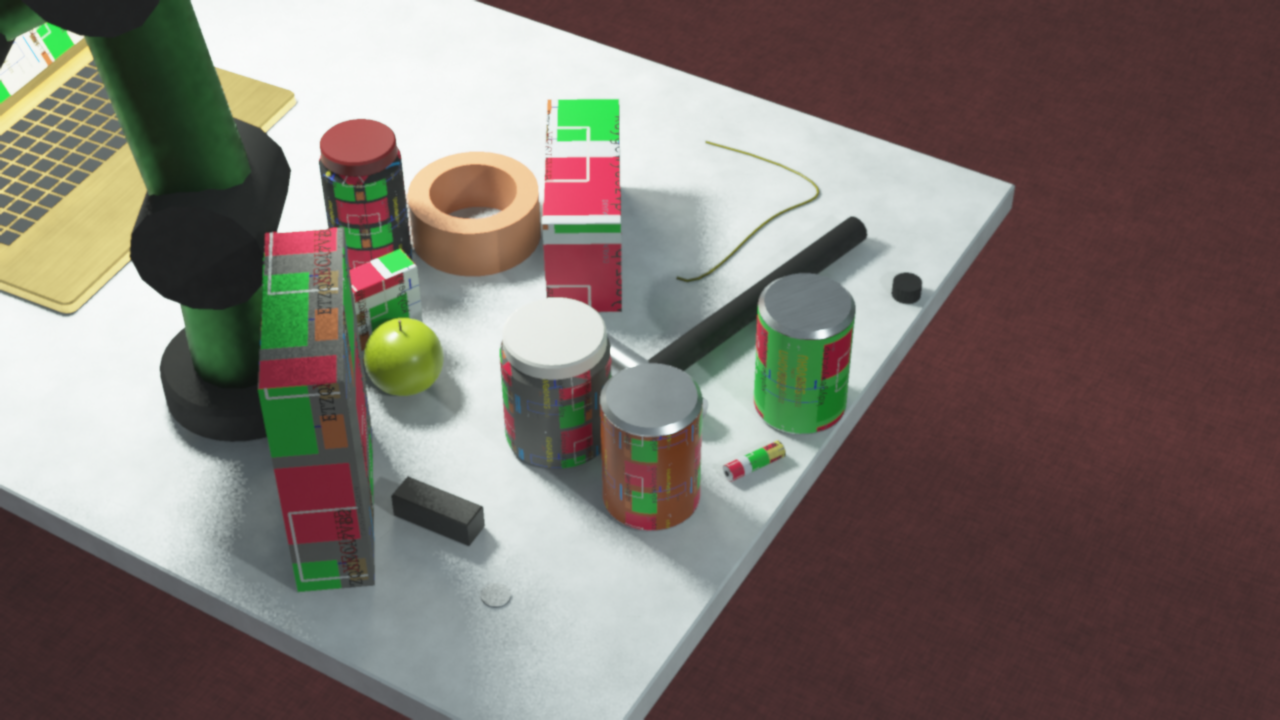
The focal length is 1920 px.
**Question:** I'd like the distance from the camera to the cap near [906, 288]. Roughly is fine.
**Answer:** I'd estimate 1.6 metres.

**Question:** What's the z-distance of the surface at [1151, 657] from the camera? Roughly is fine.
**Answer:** I'd estimate 2.4 metres.

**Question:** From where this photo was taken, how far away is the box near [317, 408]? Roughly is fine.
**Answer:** Roughly 1.3 metres from the viewpoint.

